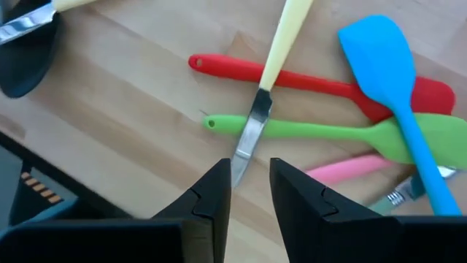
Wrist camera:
Input: If the two objects switched spots, which would shift left in the camera's view, the cream-handled knife at (294, 13) or the blue spoon at (373, 42)?
Output: the blue spoon
Input: If the red spoon at (433, 97) were nudged toward the picture's centre line, which way would it travel, right or left?
Output: left
Input: If the image were rotated a full 360 degrees, which side would the green spatula at (443, 127) be on, left or right?
Output: right
Input: Should a centred tool travel away from or towards the right side of the frame to grab the green spatula at (443, 127)?
Output: towards
Input: Where, left or right, would the red spoon at (433, 97) be in a left-right mirrored copy of the picture?
Output: left
Input: Suppose a robot drags the blue spoon at (373, 42) a little to the right. Relative to the image, is that away from the centre or toward the centre?
Output: away from the centre
